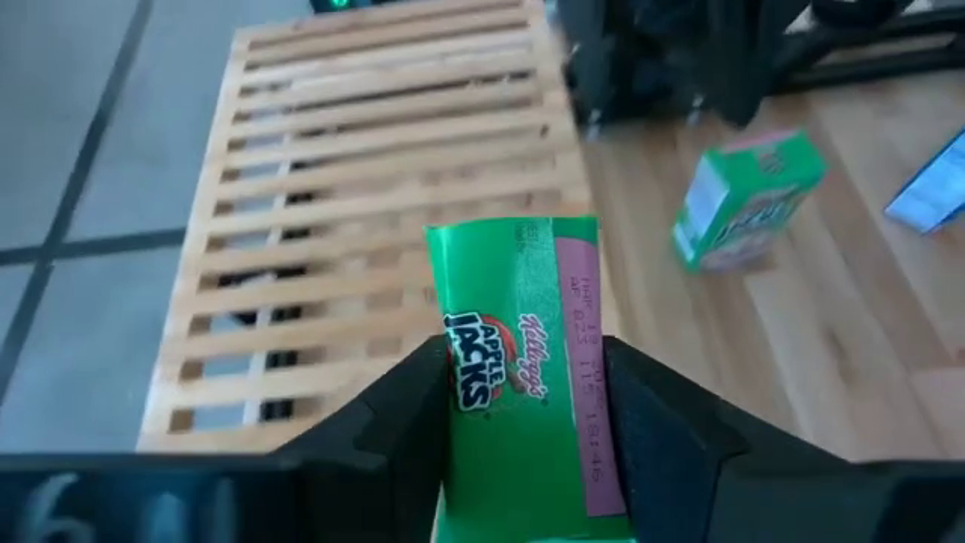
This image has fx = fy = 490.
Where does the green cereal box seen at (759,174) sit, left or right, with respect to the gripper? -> From what I can see, right.
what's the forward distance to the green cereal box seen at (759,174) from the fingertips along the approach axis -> 24.5 cm.
